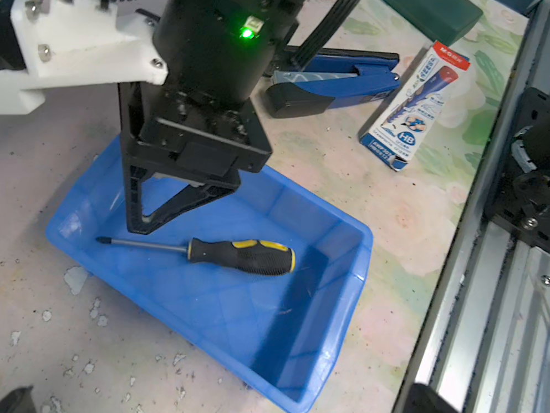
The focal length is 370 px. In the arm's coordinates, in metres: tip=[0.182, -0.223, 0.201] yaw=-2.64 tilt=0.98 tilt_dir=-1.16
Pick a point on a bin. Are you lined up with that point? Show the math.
Bin: pixel (245, 342)
Where the gripper would land if lowered vertically: (178, 397)
Gap right in the picture ≈ 0.049 m
Gap up in the picture ≈ 0.033 m
Picture right, in the arm's axes = (cos(yaw), sin(yaw)) = (cos(-2.64), sin(-2.64)) = (-0.877, -0.481)
Picture up, in the arm's axes = (-sin(yaw), cos(yaw)) = (0.481, -0.877)
Move = gap right * picture right + gap up * picture up = 0.049 * (-0.877, -0.481) + 0.033 * (0.481, -0.877) = (-0.027, -0.053) m
Goal = tip + move = (0.182, -0.223) + (-0.027, -0.053) = (0.155, -0.276) m
Distance to move = sqrt((-0.027)^2 + (-0.053)^2) = 0.059 m
Lined up (within 0.02 m)? 0.059 >= 0.02, so no
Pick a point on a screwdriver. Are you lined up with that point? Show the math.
Screwdriver: pixel (217, 253)
Where the gripper would land if lowered vertically: (178, 397)
Gap right in the picture ≈ 0.027 m
Gap up in the picture ≈ 0.093 m
Picture right, in the arm's axes = (cos(yaw), sin(yaw)) = (cos(-2.64), sin(-2.64)) = (-0.877, -0.481)
Picture up, in the arm's axes = (-sin(yaw), cos(yaw)) = (0.481, -0.877)
Move = gap right * picture right + gap up * picture up = 0.027 * (-0.877, -0.481) + 0.093 * (0.481, -0.877) = (0.021, -0.095) m
Goal = tip + move = (0.182, -0.223) + (0.021, -0.095) = (0.203, -0.318) m
Distance to move = sqrt(0.021^2 + (-0.095)^2) = 0.097 m
Lined up (within 0.02 m)? 0.097 >= 0.02, so no
